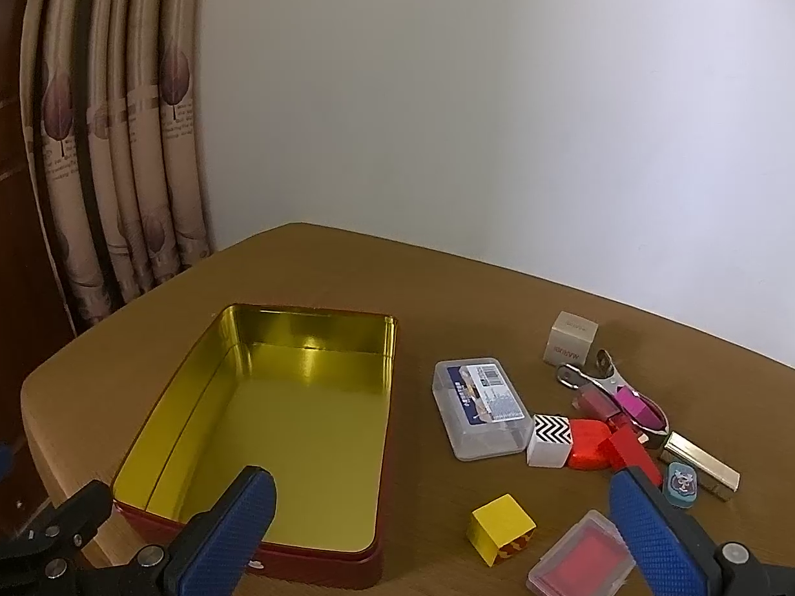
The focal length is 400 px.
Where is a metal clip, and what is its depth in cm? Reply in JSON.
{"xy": [578, 378], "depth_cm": 36.4}
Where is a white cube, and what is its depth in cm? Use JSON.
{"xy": [569, 339], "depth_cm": 37.3}
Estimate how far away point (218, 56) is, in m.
0.562
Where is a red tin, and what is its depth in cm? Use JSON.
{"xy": [265, 432], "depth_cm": 28.9}
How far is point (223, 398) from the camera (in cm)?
30.9
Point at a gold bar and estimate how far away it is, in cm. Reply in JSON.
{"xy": [701, 465], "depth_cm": 27.8}
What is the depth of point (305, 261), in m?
0.540
